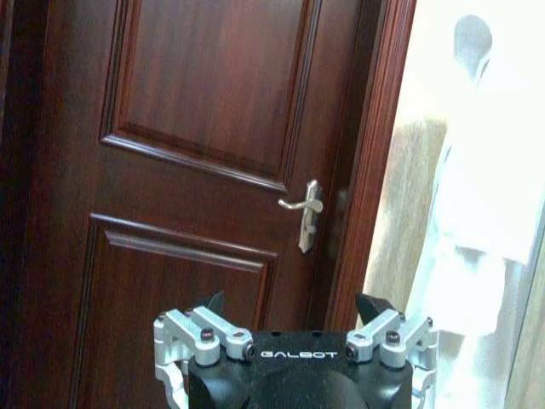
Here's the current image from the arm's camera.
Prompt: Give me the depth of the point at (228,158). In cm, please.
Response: Depth: 69.0 centimeters.

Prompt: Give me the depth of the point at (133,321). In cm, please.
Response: Depth: 67.1 centimeters.

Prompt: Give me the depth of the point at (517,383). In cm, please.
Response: Depth: 81.2 centimeters.

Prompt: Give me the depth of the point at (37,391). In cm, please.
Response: Depth: 63.6 centimeters.

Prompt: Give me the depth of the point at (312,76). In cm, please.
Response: Depth: 71.9 centimeters.

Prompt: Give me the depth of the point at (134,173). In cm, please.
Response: Depth: 63.8 centimeters.

